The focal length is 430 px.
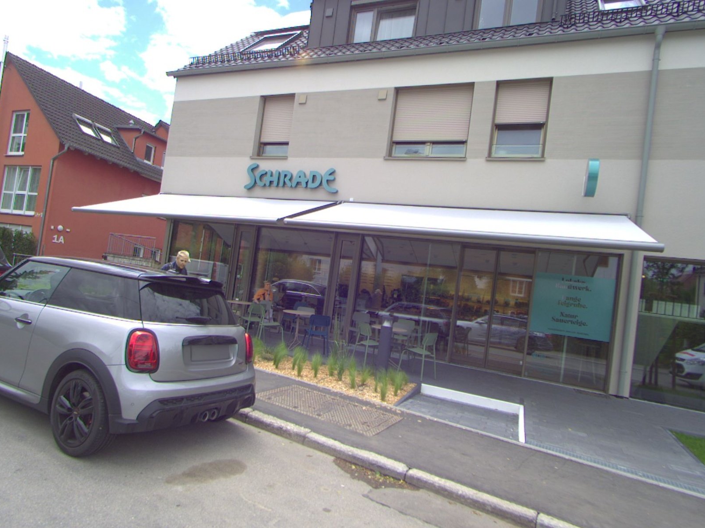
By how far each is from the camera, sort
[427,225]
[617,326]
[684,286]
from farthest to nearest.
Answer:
1. [684,286]
2. [617,326]
3. [427,225]

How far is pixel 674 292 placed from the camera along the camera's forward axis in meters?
11.9

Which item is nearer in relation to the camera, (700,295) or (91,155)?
(700,295)

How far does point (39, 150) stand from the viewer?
63.9 ft

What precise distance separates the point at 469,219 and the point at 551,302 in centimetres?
246

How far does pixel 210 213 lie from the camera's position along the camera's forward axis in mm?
9090

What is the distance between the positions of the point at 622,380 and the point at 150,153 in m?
24.1

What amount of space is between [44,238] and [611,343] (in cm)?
2143

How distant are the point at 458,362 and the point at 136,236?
15.9m

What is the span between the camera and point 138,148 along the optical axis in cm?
2308

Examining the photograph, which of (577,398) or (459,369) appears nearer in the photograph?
(577,398)

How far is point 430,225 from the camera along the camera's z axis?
7993 millimetres

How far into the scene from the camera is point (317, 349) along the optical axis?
926cm

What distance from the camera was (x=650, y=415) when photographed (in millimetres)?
7193

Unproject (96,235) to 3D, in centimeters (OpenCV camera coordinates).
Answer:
(-1266, -138, 2096)

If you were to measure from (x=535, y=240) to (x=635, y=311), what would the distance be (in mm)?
3535

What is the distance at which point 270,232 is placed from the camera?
1614cm

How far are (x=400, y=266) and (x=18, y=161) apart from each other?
60.9ft

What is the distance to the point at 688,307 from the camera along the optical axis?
28.7ft

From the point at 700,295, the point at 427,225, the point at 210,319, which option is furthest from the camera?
the point at 700,295

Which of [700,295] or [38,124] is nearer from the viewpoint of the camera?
[700,295]

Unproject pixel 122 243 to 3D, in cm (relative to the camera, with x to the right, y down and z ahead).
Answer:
(-1212, -104, 2240)

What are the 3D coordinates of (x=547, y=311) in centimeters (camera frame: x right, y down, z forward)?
(405, 95, 925)
